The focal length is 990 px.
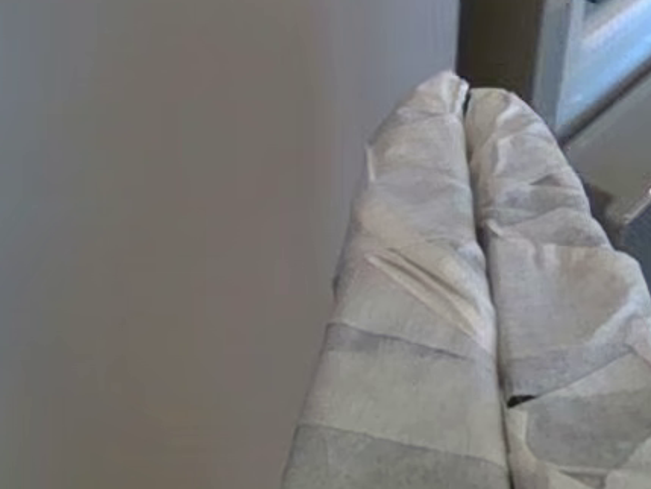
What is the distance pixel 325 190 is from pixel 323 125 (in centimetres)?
4.1

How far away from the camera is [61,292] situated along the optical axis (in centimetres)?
36.5

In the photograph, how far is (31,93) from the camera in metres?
0.306

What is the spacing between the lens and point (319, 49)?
39.8 cm

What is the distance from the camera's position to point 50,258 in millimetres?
351

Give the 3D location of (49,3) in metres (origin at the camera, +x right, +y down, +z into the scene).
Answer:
(-0.081, -0.071, 0.293)

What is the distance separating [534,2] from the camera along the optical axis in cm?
47.4

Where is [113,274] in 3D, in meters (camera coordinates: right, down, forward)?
(-0.079, 0.010, 0.378)

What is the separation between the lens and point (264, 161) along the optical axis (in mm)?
410

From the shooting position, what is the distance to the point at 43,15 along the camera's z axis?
0.967ft

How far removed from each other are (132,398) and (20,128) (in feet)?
0.516

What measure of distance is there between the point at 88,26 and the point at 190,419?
22.2 centimetres

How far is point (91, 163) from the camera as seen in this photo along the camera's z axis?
1.115 feet

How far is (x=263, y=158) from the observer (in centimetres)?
40.9

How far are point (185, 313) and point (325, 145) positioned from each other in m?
0.094

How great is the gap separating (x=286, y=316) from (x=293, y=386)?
5.9 cm

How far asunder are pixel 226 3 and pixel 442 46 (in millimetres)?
150

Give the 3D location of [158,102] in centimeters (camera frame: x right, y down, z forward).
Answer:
(-5.8, -5.0, 34.8)
